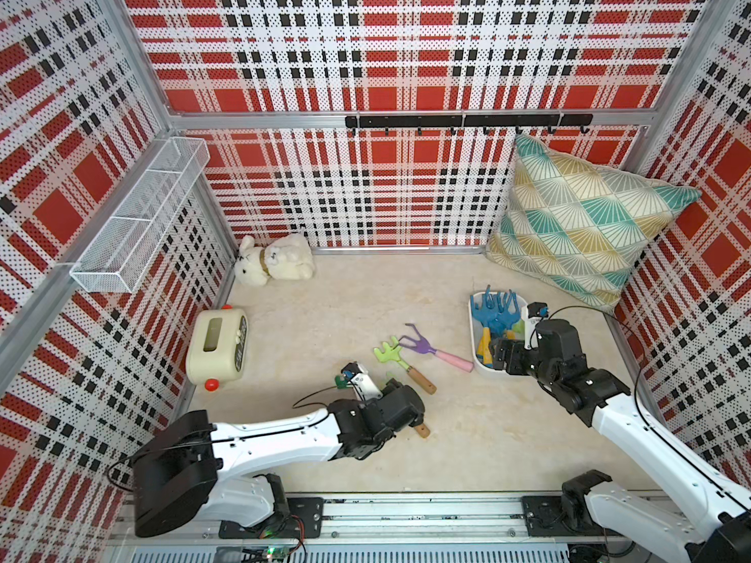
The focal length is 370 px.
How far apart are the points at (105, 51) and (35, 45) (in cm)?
16.6
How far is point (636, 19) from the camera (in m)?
0.774
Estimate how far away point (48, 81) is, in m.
0.617
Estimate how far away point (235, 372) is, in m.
0.908
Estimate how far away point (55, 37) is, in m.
0.631
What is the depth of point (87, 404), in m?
0.684
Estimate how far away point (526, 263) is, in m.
1.094
